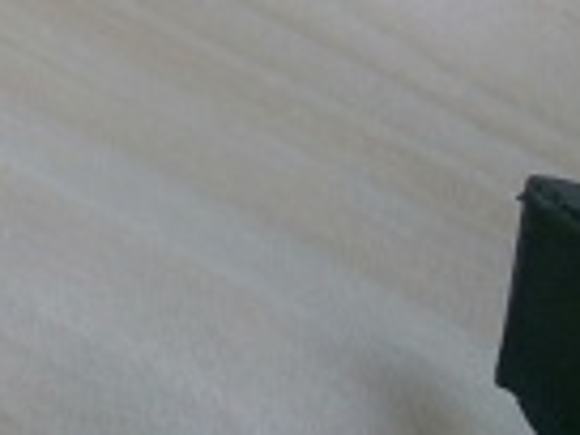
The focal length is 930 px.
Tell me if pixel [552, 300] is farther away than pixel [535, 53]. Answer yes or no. No.
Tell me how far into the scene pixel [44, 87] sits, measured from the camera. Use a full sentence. The range from the camera to pixel [44, 87] is 14.1 centimetres.
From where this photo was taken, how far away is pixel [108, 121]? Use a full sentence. The scene depth at pixel [108, 121] is 13.9 centimetres.
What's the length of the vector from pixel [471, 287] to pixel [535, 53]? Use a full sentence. As the crow flies, pixel [471, 287] to pixel [535, 53] is 4.4 centimetres.
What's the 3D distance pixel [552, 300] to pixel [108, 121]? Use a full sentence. A straight line from pixel [552, 300] to pixel [108, 121] would be 7.3 centimetres long.
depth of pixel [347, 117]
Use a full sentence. The distance between the lens and pixel [347, 117] is 14.6 centimetres.
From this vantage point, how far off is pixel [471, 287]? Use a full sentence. The distance between the lens and pixel [471, 287] is 13.6 centimetres.
